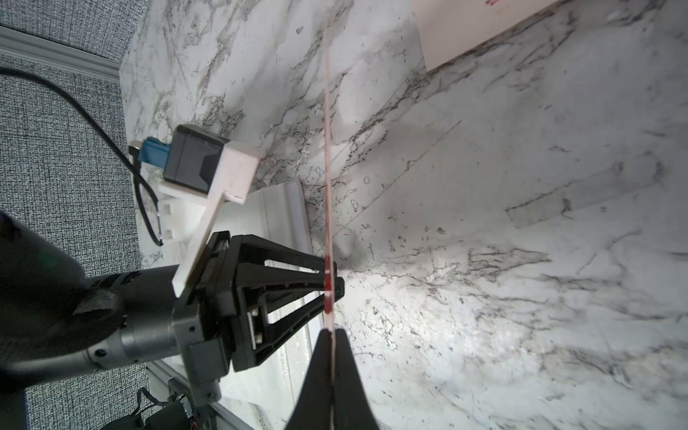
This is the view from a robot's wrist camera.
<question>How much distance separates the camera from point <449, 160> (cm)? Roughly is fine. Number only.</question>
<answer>16</answer>
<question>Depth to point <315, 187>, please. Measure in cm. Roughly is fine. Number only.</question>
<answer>23</answer>
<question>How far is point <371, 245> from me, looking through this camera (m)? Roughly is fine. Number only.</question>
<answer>0.20</answer>
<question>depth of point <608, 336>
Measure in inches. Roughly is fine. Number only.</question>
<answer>5</answer>
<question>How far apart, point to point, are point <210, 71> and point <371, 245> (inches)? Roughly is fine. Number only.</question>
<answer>14</answer>
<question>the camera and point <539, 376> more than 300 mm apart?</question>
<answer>No</answer>
